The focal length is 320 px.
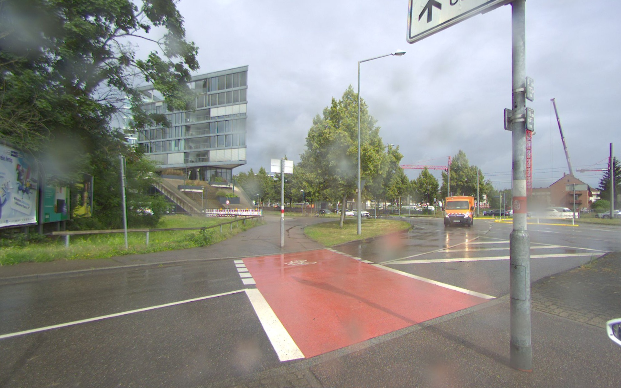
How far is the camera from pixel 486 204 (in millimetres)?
3073

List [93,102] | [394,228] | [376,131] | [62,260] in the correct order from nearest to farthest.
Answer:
1. [62,260]
2. [93,102]
3. [394,228]
4. [376,131]

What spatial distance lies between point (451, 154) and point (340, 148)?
62248mm

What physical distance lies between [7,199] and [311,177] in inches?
686

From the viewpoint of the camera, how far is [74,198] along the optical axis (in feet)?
54.3

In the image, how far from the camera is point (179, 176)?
2423 inches

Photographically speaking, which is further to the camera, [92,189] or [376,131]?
[376,131]

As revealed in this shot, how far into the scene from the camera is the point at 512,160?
2.91 metres

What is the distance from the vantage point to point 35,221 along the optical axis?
14.7 meters

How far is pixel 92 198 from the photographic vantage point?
20808 mm

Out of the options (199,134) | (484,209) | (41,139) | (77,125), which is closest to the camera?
(484,209)

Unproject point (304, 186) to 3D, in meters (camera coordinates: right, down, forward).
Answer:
(-1.74, -2.02, 64.60)

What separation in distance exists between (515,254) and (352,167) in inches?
527

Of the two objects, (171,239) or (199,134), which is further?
(199,134)

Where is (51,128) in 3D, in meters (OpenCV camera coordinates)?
(-10.95, -2.74, 13.33)

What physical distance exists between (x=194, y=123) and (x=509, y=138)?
7585 cm

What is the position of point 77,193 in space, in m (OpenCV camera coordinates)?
(-13.24, -0.13, 17.92)

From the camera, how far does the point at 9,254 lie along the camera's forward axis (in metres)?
8.19

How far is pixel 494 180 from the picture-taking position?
3.07m

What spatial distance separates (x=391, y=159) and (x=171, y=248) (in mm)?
24707

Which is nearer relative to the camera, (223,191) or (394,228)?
(394,228)

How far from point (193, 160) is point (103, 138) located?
185 ft

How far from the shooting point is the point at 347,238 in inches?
576
